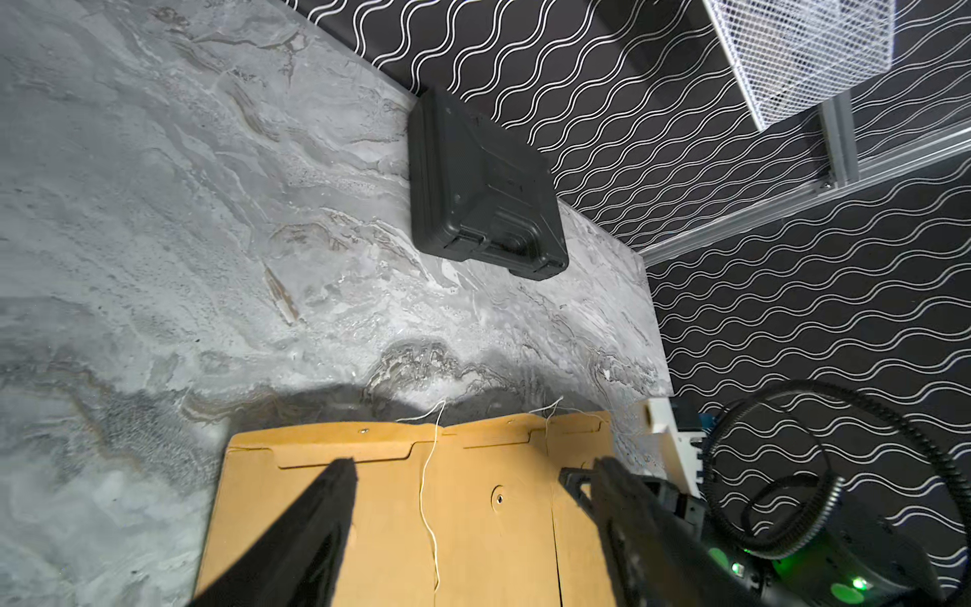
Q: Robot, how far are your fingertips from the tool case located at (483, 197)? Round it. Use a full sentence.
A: Right now, the tool case located at (483, 197) is 0.33 m from the gripper tips.
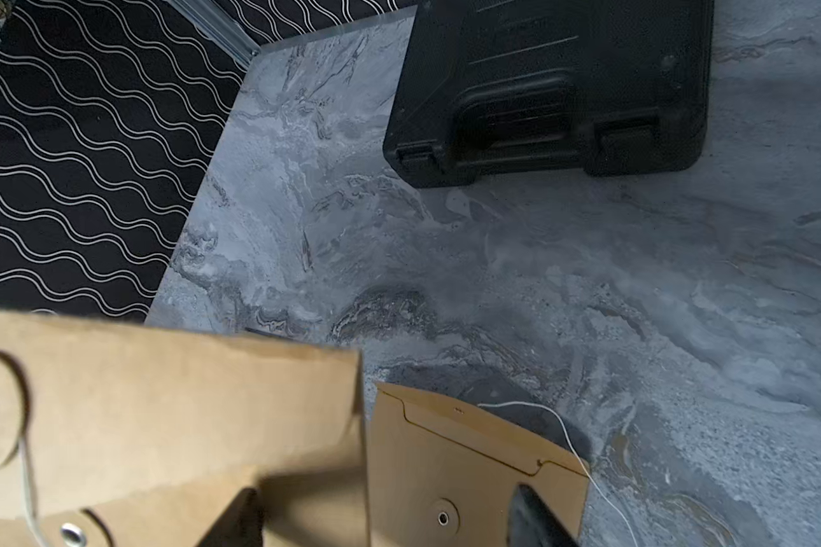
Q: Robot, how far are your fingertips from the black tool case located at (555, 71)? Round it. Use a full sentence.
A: Right now, the black tool case located at (555, 71) is 0.31 m from the gripper tips.
